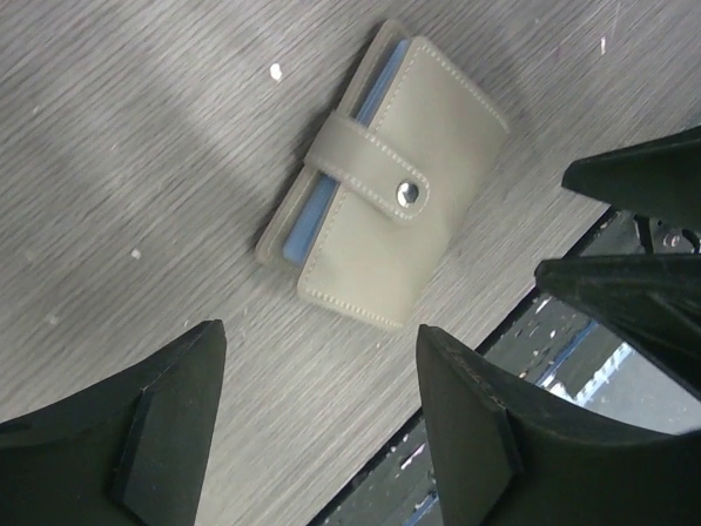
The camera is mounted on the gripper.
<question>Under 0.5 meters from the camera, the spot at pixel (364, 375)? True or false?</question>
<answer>true</answer>
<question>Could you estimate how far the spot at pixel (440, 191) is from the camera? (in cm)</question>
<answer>It's roughly 20.9 centimeters from the lens.</answer>
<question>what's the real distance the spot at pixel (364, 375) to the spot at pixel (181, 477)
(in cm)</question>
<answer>~15.6 centimeters</answer>
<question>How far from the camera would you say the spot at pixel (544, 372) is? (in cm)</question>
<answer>Close to 34.0 centimeters.</answer>
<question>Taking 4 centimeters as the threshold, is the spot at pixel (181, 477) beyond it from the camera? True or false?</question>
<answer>true</answer>
